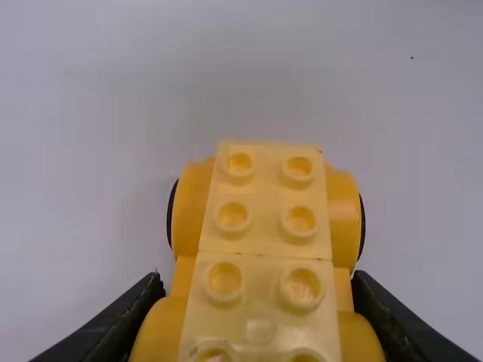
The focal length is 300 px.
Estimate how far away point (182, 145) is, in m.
0.140
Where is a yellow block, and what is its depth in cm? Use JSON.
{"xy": [267, 308], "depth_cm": 5.7}
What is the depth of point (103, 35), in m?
0.201
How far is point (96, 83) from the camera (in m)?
0.169
